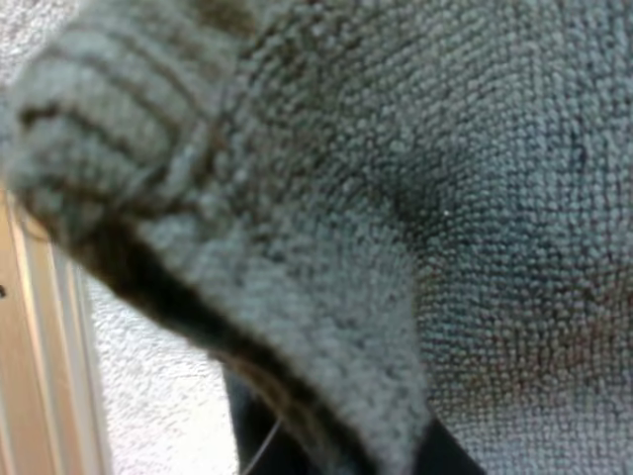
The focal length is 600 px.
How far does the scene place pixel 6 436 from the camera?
8.69 inches

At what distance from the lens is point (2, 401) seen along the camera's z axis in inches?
8.42

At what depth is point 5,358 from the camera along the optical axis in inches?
8.01

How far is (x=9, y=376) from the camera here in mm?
207
